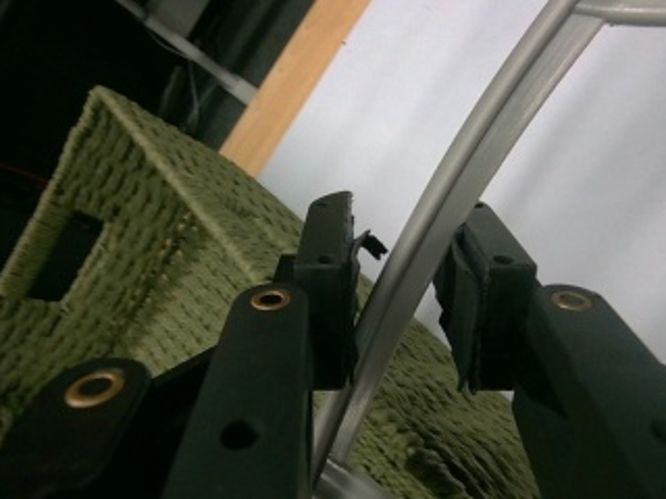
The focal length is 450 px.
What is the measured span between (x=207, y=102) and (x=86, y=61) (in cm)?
41.0

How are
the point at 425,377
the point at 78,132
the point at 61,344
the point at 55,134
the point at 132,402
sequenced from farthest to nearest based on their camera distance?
1. the point at 55,134
2. the point at 61,344
3. the point at 78,132
4. the point at 425,377
5. the point at 132,402

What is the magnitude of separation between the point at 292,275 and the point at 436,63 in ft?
0.841

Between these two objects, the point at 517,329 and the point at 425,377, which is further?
the point at 425,377

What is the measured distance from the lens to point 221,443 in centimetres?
5.2

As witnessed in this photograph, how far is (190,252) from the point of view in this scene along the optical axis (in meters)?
0.387

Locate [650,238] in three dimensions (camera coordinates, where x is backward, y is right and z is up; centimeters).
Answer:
(-19.3, 14.4, 0.5)

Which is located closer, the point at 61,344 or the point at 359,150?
the point at 359,150

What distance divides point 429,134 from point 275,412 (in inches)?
10.13

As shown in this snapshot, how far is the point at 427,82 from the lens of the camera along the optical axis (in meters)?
0.298

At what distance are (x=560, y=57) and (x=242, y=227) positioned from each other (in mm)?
156

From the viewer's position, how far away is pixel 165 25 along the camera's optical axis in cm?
141.1

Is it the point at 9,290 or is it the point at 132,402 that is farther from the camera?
the point at 9,290

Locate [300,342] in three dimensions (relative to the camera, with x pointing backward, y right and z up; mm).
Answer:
(-68, -5, -14)

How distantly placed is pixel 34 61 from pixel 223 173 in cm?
143.3

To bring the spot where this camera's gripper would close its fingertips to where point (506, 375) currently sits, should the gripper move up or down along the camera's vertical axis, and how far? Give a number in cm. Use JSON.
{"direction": "down", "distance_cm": 2.9}

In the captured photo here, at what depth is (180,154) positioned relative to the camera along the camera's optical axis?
10.33 inches

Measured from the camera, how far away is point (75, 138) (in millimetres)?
310

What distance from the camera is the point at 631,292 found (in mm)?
192

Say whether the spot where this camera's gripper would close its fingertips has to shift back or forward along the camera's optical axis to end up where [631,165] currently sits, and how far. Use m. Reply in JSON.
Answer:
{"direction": "forward", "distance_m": 0.100}

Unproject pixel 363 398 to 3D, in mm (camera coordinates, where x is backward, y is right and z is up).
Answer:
(-96, 7, -32)

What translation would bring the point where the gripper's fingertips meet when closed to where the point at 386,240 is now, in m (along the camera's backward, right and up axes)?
(-0.174, 0.021, 0.001)

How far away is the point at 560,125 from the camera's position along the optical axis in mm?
234

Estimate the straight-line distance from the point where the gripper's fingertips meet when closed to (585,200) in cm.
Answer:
15.8

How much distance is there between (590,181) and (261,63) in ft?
5.185

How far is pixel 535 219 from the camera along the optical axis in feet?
0.747

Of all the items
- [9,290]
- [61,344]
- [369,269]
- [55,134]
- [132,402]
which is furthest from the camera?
[55,134]
